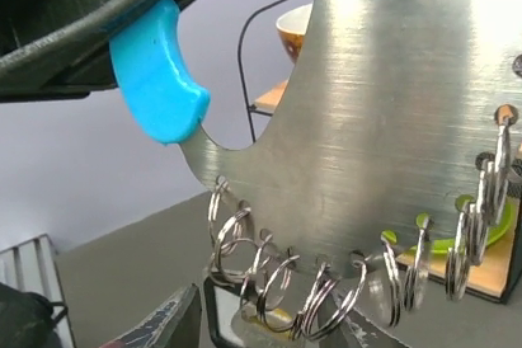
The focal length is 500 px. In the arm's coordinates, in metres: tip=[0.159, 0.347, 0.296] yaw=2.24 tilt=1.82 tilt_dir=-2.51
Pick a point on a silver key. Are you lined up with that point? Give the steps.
Silver key: at (264, 346)
Spot straight below the gripper: (259, 296)
Error right in the picture: about 0.001 m
Error up in the picture: about -0.016 m
Picture right, in the arm's axes = (cos(yaw), sin(yaw)) = (cos(2.24), sin(2.24)) = (-0.620, 0.784)
Picture up, in the arm's axes = (-sin(yaw), cos(yaw)) = (-0.784, -0.620)
Move = error right * picture right + error up * picture up = 0.001 * (-0.620, 0.784) + (-0.016) * (-0.784, -0.620) = (0.012, 0.011) m
Goal = tip + move = (0.159, 0.347) + (0.012, 0.011) = (0.171, 0.358) m
Distance to move = sqrt(0.012^2 + 0.011^2) = 0.016 m
Lined up (within 0.02 m)? 0.016 < 0.02, so yes
